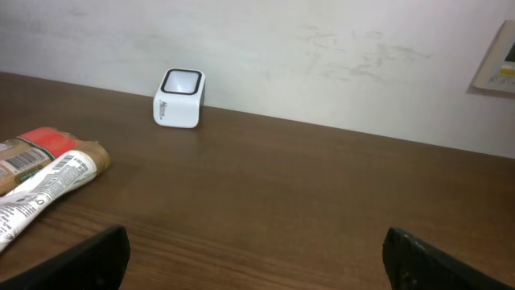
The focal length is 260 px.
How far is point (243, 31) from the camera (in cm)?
55.8
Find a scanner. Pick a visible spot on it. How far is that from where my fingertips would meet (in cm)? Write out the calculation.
Where the fingertips would meet: at (254, 240), depth ≈ 9.5 cm
Scanner: at (179, 99), depth ≈ 51.0 cm
Ahead = object depth - fingertip depth = 51.0 - 9.5 = 41.5 cm
Right of the fingertips ≈ -14.9 cm
Down from the fingertips ≈ -12.2 cm
Straight-line distance = √(ahead² + right² + down²) = √(41.5² + (-14.9)² + (-12.2)²) = 45.8 cm
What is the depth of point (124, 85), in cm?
66.4
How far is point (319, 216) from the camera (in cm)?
35.7
